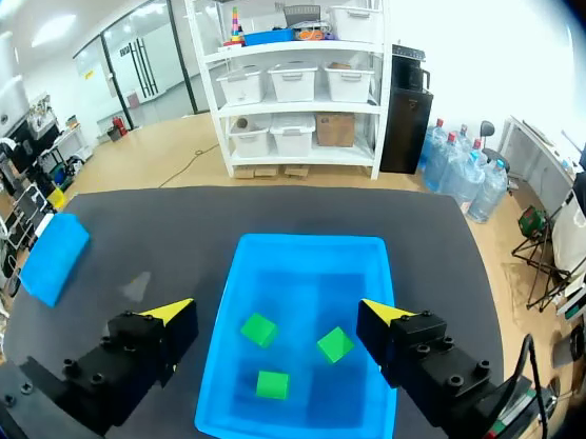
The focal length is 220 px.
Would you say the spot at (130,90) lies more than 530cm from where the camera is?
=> No
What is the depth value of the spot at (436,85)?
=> 122.8cm
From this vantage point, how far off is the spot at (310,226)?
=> 36.0cm
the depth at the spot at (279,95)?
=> 122.9cm
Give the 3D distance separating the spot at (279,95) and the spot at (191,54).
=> 230.9cm
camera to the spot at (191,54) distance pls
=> 225.4cm
